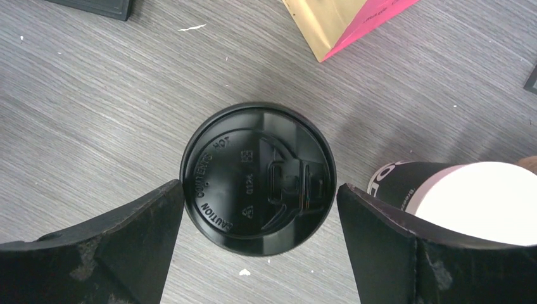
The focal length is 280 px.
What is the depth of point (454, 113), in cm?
25.7
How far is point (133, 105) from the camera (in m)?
0.259
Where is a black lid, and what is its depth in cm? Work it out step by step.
Position in the image: (258, 179)
Opposite edges: (245, 103), (272, 255)
Apparent span = √((272 − 245)² + (255 − 103)²) = 154 px
Actual span ≈ 8.4 cm
Depth = focal length × actual span / apparent span = 280 × 8.4 / 154 = 15.3 cm
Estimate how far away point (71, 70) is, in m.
0.256
